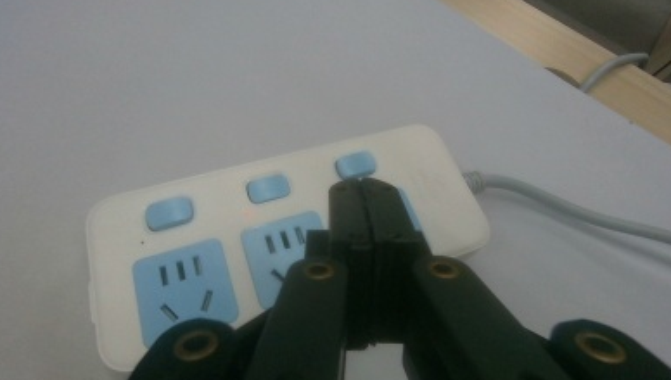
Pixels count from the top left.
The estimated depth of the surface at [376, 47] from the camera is 260 millimeters.
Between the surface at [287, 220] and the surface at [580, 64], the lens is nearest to the surface at [287, 220].
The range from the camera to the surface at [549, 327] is 190 millimeters.
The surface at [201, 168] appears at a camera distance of 197 millimeters.
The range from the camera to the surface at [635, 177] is 246 millimeters.
